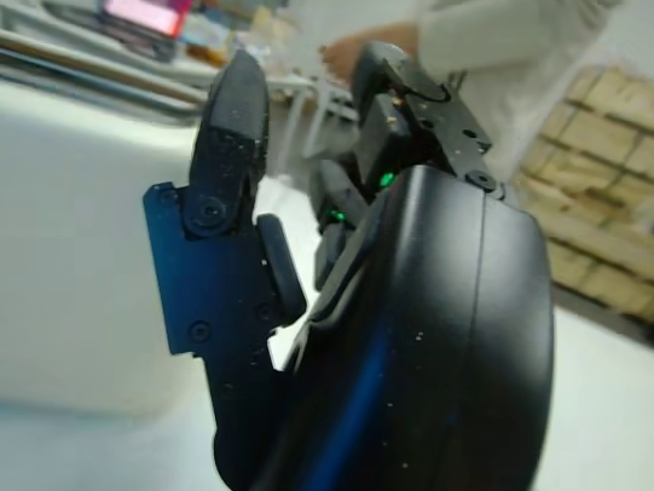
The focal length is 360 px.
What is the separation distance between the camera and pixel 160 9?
4.907 ft

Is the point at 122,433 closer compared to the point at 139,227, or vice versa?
the point at 139,227

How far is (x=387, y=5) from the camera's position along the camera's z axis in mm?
2676

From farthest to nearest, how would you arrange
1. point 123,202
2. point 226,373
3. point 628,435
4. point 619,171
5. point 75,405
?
1. point 619,171
2. point 628,435
3. point 75,405
4. point 123,202
5. point 226,373

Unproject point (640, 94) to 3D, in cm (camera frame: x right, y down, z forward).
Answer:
(153.9, -74.2, 190.3)

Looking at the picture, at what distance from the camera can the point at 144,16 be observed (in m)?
1.50

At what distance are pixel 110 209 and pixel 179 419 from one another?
0.439ft

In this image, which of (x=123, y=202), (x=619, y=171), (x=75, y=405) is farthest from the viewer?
(x=619, y=171)

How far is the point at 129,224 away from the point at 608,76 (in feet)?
8.14

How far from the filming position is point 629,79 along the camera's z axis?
1.91m

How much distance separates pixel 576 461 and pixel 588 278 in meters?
2.44

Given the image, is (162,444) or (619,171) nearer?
(162,444)

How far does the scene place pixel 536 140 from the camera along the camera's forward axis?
215.9 cm

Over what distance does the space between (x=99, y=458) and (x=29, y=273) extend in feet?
0.33

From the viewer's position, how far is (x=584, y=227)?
2.21m

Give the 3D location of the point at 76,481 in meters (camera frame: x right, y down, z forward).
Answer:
(-0.116, 0.110, 0.156)

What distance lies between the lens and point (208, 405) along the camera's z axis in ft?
0.70

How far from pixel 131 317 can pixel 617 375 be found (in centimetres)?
51.5

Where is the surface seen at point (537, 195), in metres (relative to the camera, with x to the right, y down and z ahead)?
(1.224, -0.293, 2.246)

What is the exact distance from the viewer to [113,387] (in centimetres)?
18.1

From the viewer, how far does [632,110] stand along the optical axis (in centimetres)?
193.6

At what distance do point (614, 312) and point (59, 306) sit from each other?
2885 millimetres

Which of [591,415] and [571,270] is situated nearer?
[591,415]
